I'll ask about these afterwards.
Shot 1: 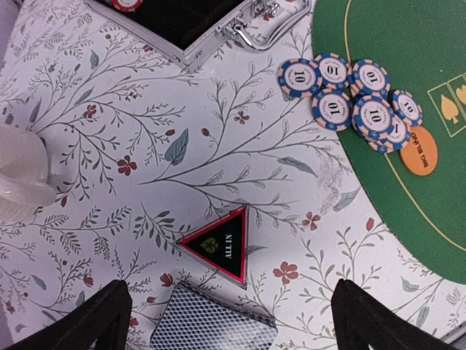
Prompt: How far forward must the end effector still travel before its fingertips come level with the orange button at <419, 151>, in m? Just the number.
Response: 0.115

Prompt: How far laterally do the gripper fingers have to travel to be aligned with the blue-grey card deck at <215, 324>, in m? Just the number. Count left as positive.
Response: 0.012

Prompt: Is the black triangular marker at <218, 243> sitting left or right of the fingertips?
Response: left

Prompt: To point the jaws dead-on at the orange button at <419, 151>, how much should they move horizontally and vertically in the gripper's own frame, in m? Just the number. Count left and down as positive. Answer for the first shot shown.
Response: (-0.175, -0.024)

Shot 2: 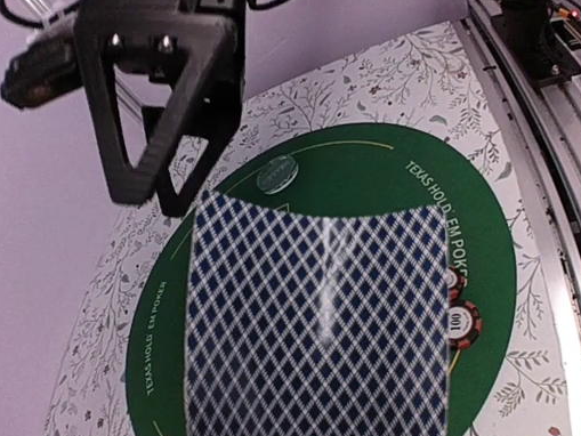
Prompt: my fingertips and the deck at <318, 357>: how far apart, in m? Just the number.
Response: 0.037

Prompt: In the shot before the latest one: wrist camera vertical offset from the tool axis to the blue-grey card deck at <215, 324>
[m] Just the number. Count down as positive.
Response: 0.085

